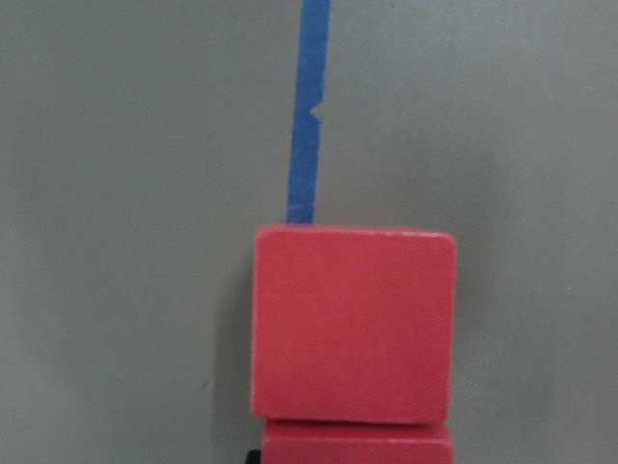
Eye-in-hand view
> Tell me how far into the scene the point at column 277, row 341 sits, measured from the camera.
About 11.5 cm
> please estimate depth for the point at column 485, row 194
About 16.0 cm
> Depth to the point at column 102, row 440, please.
About 16.6 cm
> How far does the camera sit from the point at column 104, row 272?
About 16.3 cm
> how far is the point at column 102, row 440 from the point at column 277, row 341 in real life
About 9.9 cm
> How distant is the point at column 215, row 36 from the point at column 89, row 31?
About 4.5 cm
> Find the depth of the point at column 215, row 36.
About 15.7 cm
